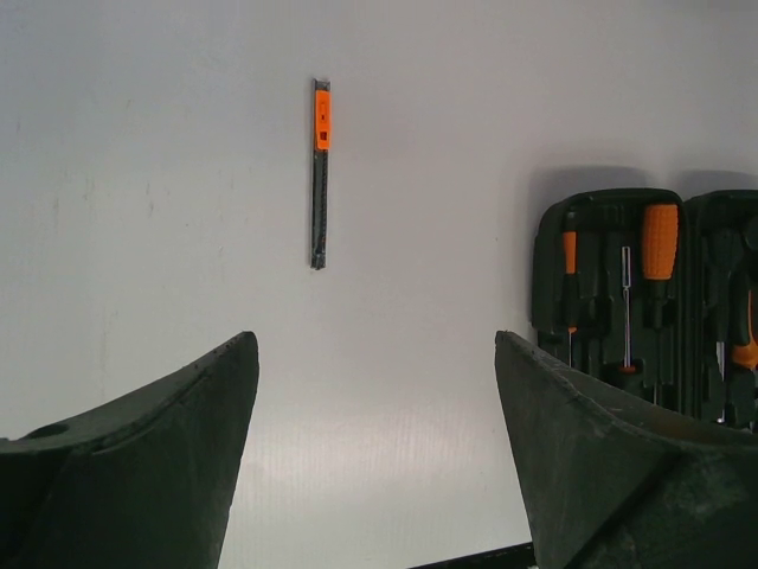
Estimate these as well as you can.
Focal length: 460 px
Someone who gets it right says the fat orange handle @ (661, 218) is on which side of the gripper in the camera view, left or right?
right
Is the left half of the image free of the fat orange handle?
yes
